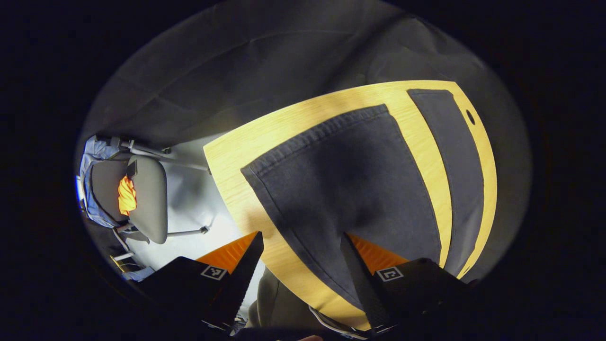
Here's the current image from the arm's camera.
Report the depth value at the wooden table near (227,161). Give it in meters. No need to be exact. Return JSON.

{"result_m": 0.15}

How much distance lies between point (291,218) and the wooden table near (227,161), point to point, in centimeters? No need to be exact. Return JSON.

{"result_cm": 10}

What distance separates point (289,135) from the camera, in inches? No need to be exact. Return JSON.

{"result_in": 6}

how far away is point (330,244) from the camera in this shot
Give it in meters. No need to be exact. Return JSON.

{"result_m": 0.15}

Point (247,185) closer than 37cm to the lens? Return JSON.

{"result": true}

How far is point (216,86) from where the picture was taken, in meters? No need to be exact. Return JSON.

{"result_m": 0.41}

